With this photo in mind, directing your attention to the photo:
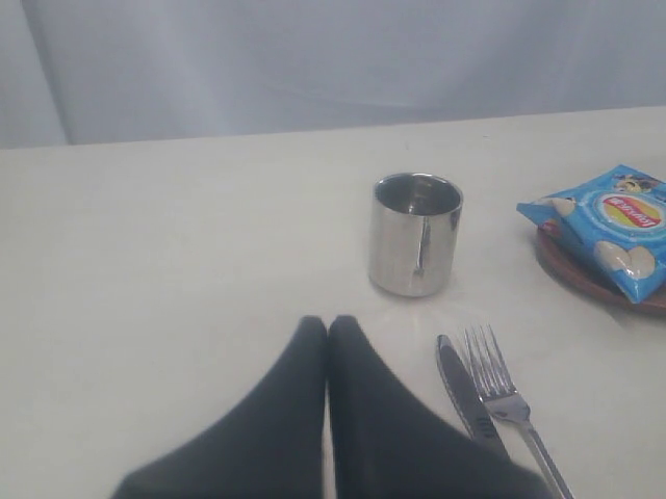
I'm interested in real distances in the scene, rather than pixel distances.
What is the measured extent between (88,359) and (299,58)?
695 millimetres

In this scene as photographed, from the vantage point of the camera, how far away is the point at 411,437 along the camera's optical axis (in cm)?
6.6

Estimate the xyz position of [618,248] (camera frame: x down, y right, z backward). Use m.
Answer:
(0.016, 0.205, -0.368)

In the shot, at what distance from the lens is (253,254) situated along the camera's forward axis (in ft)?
1.47

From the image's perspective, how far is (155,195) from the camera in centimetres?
53.5

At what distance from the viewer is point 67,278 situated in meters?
0.42

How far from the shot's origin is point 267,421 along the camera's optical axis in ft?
0.23

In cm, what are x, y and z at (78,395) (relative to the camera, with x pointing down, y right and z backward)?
(10.5, -15.7, -32.1)

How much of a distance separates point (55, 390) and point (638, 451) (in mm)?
347

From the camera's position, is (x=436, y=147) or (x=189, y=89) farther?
(x=189, y=89)

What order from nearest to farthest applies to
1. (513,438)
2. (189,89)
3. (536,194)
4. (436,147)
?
1. (513,438)
2. (536,194)
3. (436,147)
4. (189,89)

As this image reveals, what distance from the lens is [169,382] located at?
330 mm

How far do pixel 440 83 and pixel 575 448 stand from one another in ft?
2.62

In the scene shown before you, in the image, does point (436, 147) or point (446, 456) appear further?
point (436, 147)

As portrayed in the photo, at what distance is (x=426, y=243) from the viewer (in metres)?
0.36

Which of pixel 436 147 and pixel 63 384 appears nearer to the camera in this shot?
pixel 63 384

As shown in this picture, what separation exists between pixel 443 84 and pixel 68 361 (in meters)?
0.83

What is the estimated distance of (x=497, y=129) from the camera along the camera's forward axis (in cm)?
69.3

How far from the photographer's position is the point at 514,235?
475mm

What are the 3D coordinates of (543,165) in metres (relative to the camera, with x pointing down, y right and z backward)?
(-0.071, 0.248, -0.600)

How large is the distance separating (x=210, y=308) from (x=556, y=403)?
244mm

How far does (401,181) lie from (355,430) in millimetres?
337

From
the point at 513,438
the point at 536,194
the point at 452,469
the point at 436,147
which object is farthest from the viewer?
the point at 436,147
